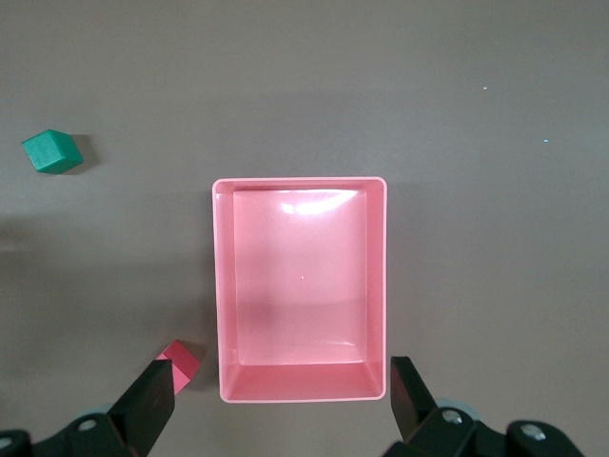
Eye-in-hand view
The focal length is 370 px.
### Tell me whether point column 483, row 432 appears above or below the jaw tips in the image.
Point column 483, row 432 appears below the jaw tips in the image.

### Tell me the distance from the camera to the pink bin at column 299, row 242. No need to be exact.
The pink bin lies at roughly 61 cm from the camera.

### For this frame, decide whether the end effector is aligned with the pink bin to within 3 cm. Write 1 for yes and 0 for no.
1

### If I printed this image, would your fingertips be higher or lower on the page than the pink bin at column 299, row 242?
In the image, the fingertips appear lower than the pink bin at column 299, row 242.

